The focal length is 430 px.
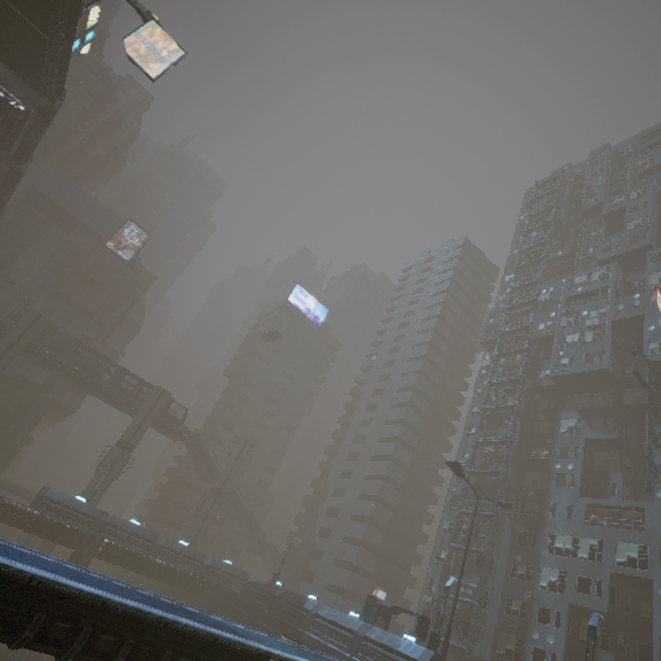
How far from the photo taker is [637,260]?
48909 millimetres

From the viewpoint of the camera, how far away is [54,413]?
7710 cm

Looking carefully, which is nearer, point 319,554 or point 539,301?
point 539,301

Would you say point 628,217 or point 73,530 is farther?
point 628,217

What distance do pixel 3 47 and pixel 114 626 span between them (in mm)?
38329

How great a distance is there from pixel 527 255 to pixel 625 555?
4633cm

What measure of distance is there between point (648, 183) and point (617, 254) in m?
12.2

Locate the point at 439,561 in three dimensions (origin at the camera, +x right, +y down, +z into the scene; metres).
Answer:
(11.71, 24.77, 43.53)

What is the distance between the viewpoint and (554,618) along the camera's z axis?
32283 mm

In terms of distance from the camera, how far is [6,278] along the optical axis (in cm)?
6847

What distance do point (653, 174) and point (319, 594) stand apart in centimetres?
7093

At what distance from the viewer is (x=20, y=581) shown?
1199 centimetres

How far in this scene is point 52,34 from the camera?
31.3m

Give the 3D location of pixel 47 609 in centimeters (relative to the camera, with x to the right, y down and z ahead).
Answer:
(-813, 812, 1259)

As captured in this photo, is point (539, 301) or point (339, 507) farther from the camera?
point (339, 507)

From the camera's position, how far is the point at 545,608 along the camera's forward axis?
33296 millimetres

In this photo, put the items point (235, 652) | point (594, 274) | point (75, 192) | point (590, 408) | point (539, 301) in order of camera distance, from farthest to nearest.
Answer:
point (75, 192)
point (539, 301)
point (594, 274)
point (590, 408)
point (235, 652)

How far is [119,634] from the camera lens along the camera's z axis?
13598mm

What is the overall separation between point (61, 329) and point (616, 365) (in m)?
70.9

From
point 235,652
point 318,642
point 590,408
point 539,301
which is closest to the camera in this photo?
point 235,652

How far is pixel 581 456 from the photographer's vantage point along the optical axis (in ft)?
128

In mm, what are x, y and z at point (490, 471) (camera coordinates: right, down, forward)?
(16751, 14796, 42668)

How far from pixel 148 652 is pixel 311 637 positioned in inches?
907
